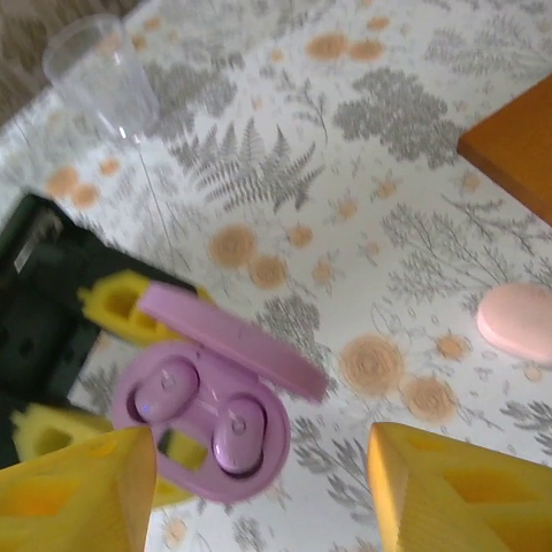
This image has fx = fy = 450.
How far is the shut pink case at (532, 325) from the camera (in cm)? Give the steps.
Real size ≈ 4.5 cm
Edges: (519, 356), (548, 290)
Size in pixels = √((548 - 519)² + (356 - 290)²) = 72 px
Distance = focal length × real size / size in pixels = 450 × 4.5 / 72 = 28.1 cm
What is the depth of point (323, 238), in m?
0.356
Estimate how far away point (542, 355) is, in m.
0.260
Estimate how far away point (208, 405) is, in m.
0.139
